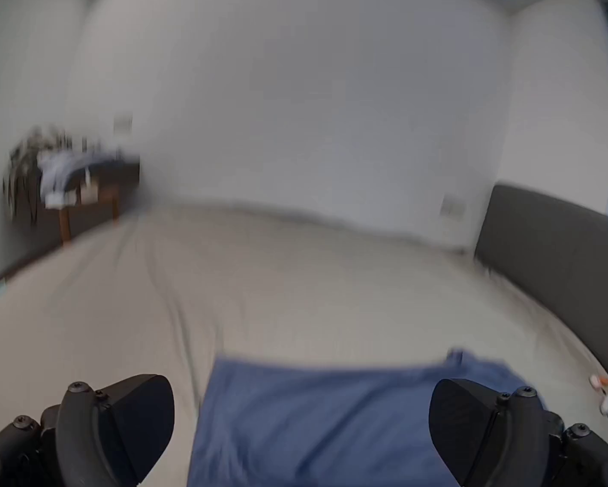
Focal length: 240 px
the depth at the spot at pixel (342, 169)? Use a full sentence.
The depth of the spot at pixel (342, 169) is 51.7 in.
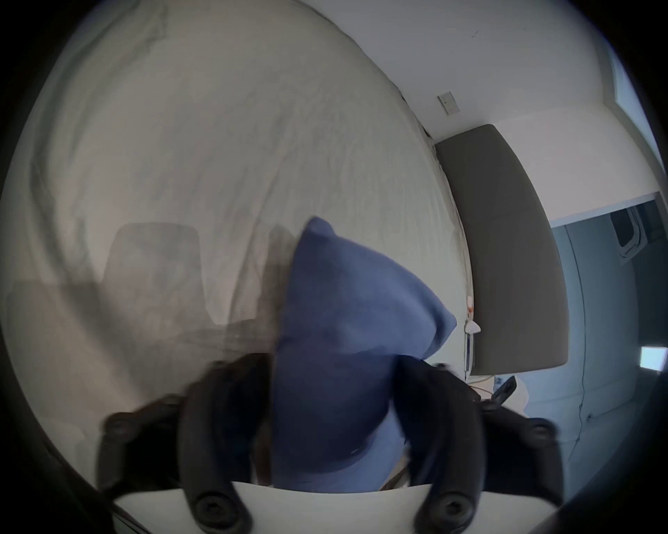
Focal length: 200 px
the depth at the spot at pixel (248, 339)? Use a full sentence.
The depth of the spot at pixel (248, 339) is 3.8 in.
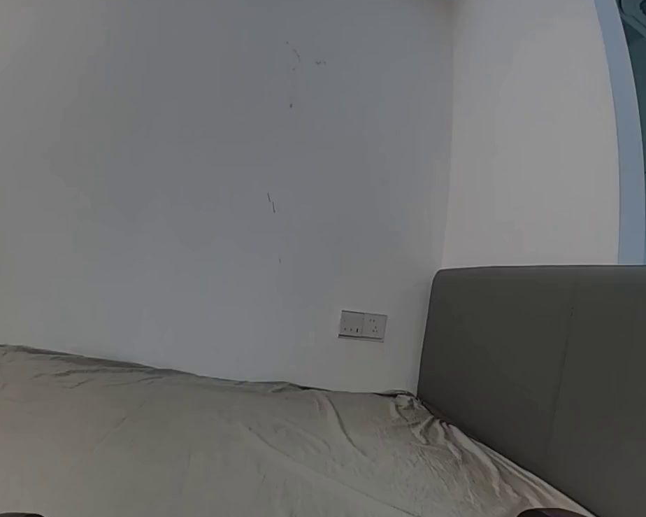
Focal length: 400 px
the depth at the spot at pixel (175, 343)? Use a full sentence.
The depth of the spot at pixel (175, 343) is 52.1 in.
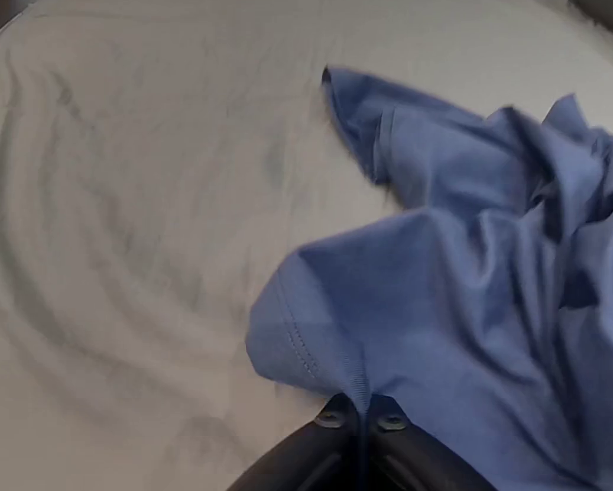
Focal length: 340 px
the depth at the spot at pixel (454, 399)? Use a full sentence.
The depth of the spot at pixel (454, 399) is 5.3 in.
